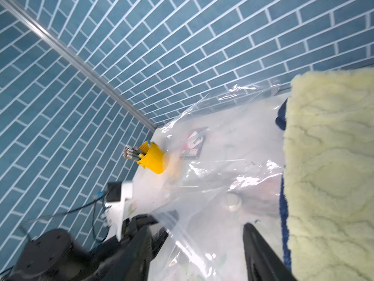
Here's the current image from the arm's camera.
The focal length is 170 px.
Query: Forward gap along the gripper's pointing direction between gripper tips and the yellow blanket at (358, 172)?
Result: The remaining forward travel before the fingers are even with the yellow blanket at (358, 172) is 10.3 centimetres.
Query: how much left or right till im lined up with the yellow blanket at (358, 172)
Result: Measured left/right from the fingertips, the yellow blanket at (358, 172) sits 19.6 centimetres right.
